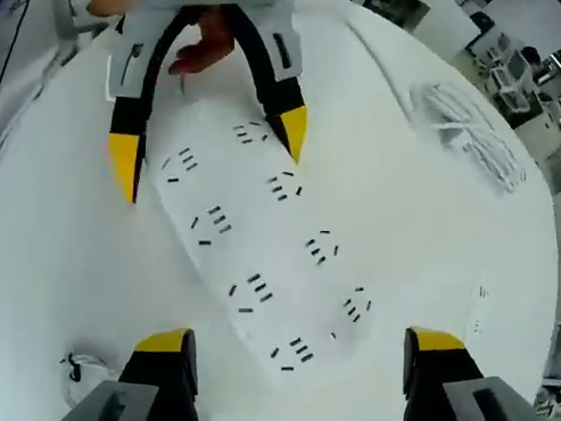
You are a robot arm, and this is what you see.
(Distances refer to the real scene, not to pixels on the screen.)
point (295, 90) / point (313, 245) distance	101 mm
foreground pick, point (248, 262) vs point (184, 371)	point (184, 371)
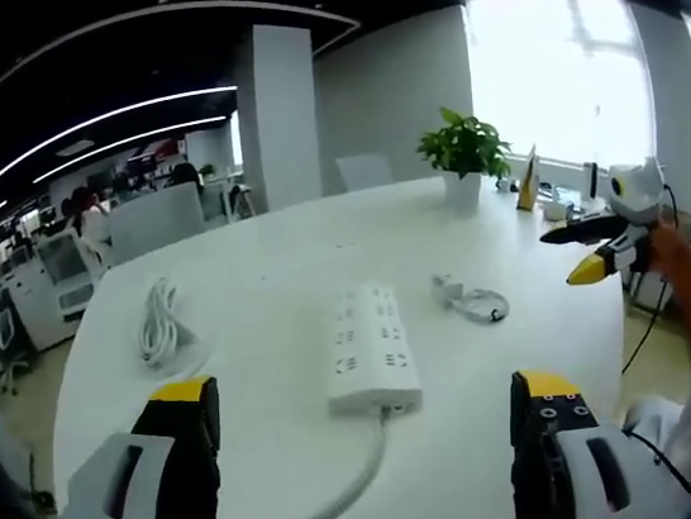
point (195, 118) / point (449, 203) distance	5278 mm
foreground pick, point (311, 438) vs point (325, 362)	point (311, 438)
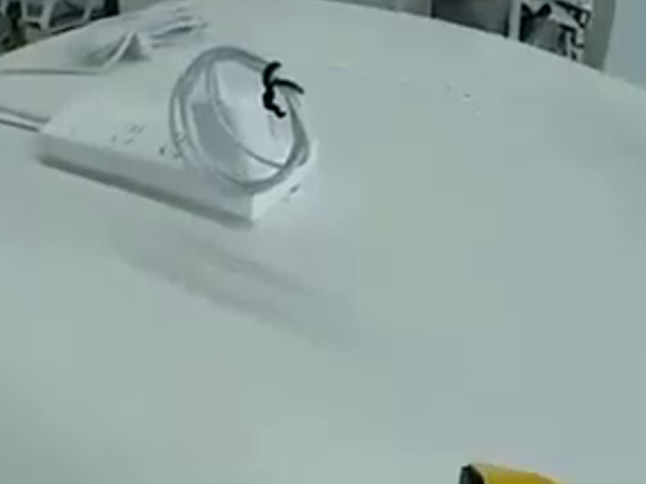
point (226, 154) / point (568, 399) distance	214 mm
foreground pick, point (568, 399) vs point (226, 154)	point (568, 399)
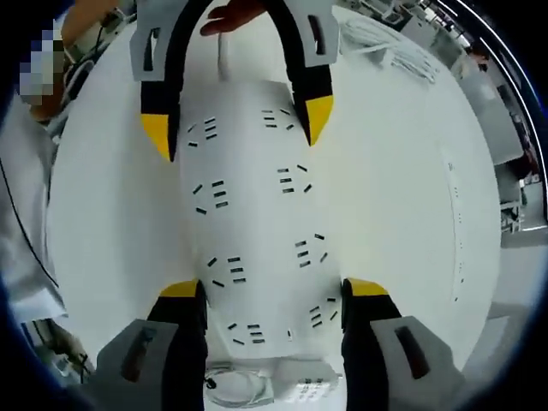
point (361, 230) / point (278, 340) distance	107 mm
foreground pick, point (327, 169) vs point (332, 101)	point (332, 101)
